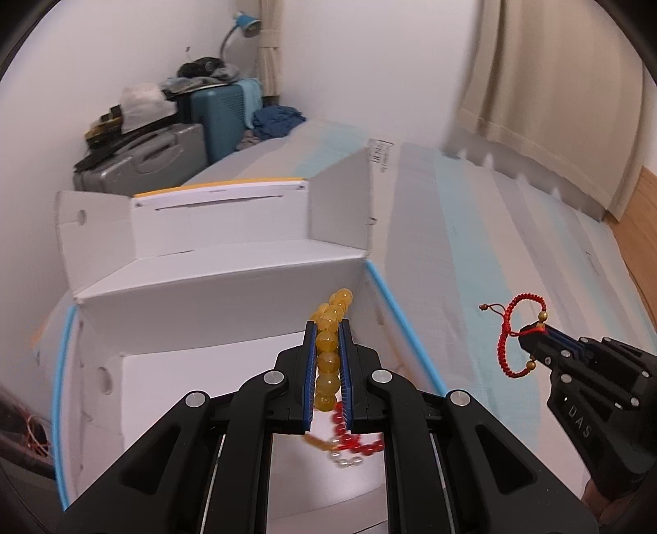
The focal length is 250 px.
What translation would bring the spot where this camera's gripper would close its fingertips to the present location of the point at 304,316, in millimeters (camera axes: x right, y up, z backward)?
(-27, -22, -175)

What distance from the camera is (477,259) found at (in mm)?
502

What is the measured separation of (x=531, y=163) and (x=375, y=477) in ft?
4.688

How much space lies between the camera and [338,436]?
0.229 m

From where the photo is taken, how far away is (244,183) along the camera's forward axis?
42.0 cm

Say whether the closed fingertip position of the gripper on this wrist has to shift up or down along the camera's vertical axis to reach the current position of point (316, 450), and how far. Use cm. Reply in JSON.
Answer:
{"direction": "down", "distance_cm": 15.7}

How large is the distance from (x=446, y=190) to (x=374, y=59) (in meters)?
0.692

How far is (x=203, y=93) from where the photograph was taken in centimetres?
65.3

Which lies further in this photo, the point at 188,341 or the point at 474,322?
the point at 474,322

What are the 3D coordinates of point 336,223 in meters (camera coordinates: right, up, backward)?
(0.014, 0.064, -0.350)

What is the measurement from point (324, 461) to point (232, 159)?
2.828ft

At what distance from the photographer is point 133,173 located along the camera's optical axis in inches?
19.44

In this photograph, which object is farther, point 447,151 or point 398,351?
point 447,151

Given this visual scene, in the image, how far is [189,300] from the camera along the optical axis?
22.8cm

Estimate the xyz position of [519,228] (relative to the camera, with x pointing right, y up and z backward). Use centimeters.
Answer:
(64.8, 13.9, -65.8)

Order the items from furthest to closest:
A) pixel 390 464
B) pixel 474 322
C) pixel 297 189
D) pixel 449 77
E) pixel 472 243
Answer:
pixel 449 77
pixel 472 243
pixel 297 189
pixel 474 322
pixel 390 464

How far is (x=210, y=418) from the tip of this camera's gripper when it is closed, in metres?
0.080

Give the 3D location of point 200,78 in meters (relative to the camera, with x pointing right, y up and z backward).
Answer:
(-0.477, 0.721, -0.654)

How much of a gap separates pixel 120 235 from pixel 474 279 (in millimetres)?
656

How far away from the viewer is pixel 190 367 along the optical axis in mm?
262

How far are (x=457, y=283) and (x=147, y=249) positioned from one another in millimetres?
584

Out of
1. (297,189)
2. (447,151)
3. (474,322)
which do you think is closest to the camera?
(474,322)

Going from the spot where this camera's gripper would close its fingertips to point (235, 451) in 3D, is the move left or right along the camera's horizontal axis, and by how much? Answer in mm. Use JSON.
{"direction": "left", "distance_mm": 21}

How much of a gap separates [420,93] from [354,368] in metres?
1.204

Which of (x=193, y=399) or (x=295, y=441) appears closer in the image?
(x=193, y=399)

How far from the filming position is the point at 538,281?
476 millimetres

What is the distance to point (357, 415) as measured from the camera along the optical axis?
6.2 centimetres
